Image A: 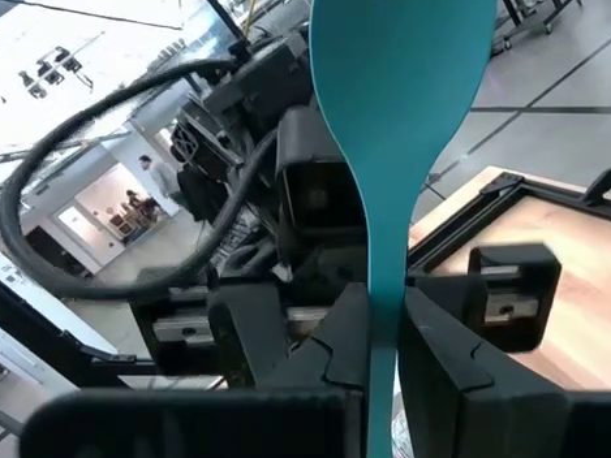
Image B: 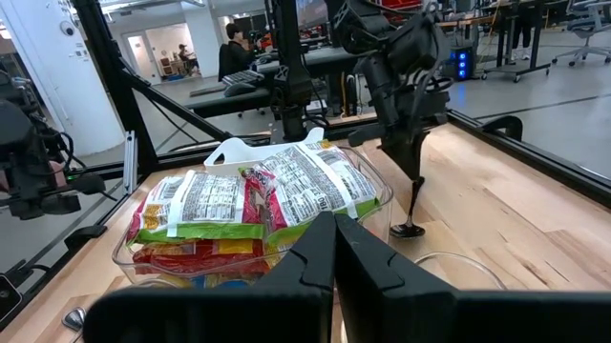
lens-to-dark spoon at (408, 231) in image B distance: 0.39 m
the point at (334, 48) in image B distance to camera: 1.37 m
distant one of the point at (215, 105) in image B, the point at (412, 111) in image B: The point at (215, 105) in image B
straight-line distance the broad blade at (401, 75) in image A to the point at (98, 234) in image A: 5.40 m
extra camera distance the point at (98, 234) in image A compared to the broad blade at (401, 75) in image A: 4.88 m
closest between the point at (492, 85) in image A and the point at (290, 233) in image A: The point at (290, 233) in image A
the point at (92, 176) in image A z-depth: 4.85 m
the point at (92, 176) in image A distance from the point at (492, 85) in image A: 4.33 m
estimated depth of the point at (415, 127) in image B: 0.47 m
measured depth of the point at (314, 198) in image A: 0.18 m
